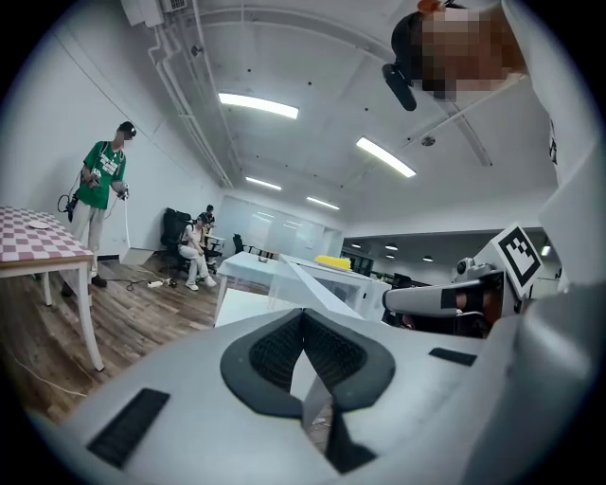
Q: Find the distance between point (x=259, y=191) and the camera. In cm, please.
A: 551.0
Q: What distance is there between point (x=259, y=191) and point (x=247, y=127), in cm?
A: 263.4
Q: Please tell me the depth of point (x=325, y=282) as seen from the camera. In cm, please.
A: 71.3
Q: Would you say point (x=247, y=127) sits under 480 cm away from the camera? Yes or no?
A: yes
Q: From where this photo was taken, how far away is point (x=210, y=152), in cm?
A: 287.6
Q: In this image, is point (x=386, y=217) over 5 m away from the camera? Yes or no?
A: no
